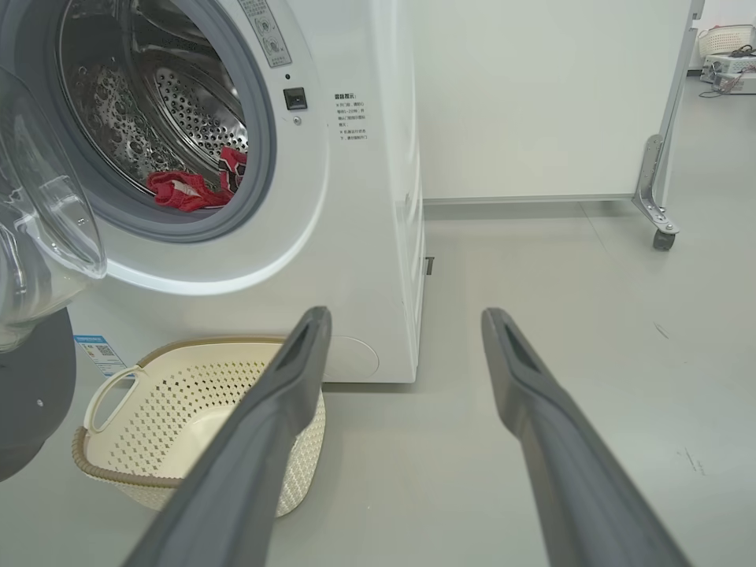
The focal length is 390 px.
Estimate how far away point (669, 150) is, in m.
0.947
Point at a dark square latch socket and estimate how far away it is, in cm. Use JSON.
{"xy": [294, 93], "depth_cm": 39.4}
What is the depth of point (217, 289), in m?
0.544
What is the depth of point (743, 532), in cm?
43.0
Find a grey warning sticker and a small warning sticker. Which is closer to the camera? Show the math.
Grey warning sticker: pixel (270, 50), depth ≈ 37.1 cm
Small warning sticker: pixel (92, 343), depth ≈ 64.1 cm
Comparison: 37.1 < 64.1
Closer: grey warning sticker
